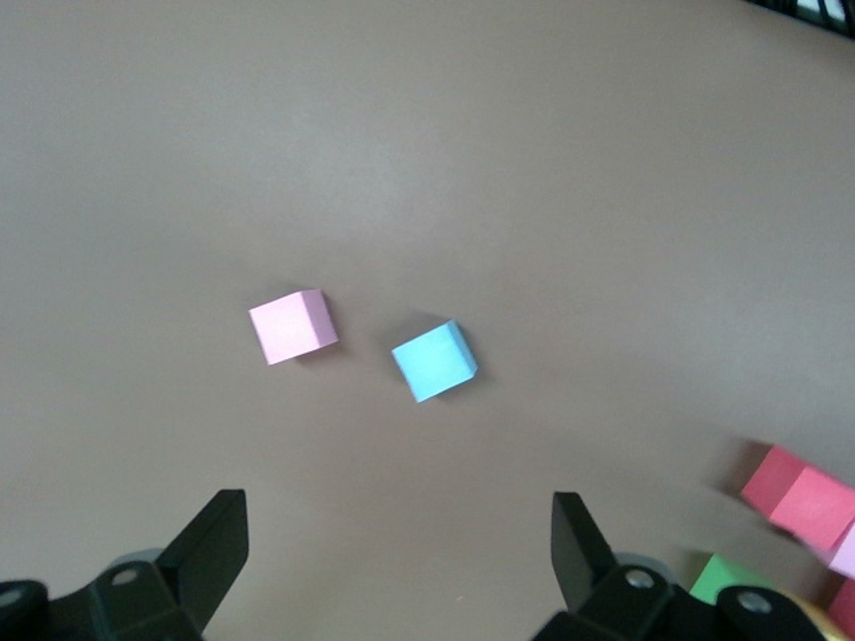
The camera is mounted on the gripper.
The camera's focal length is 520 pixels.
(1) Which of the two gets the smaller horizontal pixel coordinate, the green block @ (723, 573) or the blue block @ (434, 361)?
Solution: the blue block
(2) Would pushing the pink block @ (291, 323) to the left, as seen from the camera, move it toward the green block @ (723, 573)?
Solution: no
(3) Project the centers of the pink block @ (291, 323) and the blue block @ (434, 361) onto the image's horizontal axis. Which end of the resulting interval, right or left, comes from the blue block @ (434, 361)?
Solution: right
